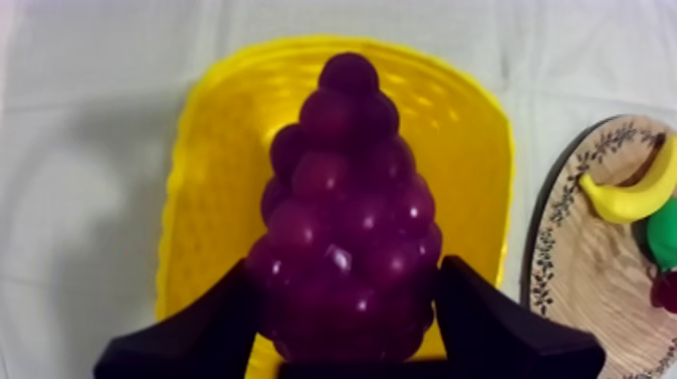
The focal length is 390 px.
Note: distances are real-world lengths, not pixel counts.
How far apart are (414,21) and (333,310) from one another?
0.968 ft

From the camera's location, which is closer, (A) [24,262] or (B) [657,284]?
(A) [24,262]

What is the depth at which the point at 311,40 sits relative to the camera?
0.671 feet

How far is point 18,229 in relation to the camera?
0.957ft

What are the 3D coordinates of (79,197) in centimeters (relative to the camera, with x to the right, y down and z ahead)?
(-23.6, 0.4, 29.8)

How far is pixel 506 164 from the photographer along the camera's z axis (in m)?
0.214

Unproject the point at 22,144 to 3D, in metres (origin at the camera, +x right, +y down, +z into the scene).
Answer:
(-0.318, -0.048, 0.295)

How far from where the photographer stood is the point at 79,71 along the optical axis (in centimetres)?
30.2

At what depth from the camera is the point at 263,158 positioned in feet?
1.008

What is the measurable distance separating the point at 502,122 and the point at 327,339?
0.163m

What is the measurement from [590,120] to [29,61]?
0.588 m

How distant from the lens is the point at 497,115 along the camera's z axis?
8.32 inches

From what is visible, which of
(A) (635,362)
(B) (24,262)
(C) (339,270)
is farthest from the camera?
(A) (635,362)

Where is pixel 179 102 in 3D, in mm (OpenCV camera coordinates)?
(-135, -77, 308)

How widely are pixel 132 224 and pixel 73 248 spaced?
0.072 m

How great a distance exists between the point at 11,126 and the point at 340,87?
1.263 feet

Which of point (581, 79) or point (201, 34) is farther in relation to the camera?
point (581, 79)

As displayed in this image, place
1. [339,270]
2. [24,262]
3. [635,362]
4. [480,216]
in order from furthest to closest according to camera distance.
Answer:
[635,362]
[24,262]
[480,216]
[339,270]

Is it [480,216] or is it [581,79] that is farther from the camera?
[581,79]

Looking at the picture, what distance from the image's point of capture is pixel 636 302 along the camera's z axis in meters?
0.329

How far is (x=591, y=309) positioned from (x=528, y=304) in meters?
0.084

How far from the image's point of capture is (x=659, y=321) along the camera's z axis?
0.330 metres

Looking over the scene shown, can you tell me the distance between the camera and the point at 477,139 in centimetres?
23.9
